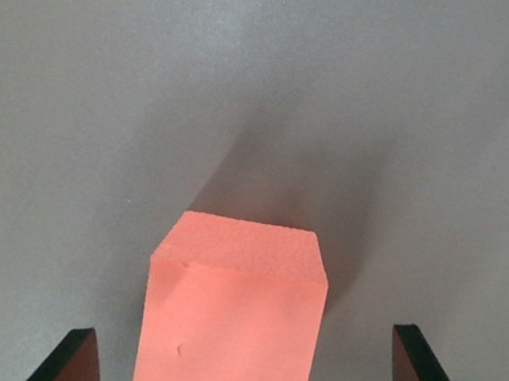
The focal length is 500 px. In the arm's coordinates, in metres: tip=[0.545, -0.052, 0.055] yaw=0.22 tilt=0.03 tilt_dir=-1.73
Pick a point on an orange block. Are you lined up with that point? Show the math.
Orange block: at (232, 330)
Going straight down, the gripper lands at: (246, 326)
Error right in the image ≈ -0.005 m
Error up in the image ≈ -0.001 m
Image right, in the arm's axes = (cos(yaw), sin(yaw)) = (cos(0.22), sin(0.22)) = (0.976, 0.218)
Image up, in the arm's axes = (-sin(yaw), cos(yaw)) = (-0.218, 0.976)
Move = error right × image right + error up × image up = -0.005 × (0.976, 0.218) + (-0.001) × (-0.218, 0.976) = (-0.005, -0.002) m
Goal = tip + move = (0.545, -0.052) + (-0.005, -0.002) = (0.540, -0.054) m
Length of the move = √((-0.005)² + (-0.002)²) = 0.005 m
Lined up (within 0.02 m)? 0.005 < 0.02, so yes
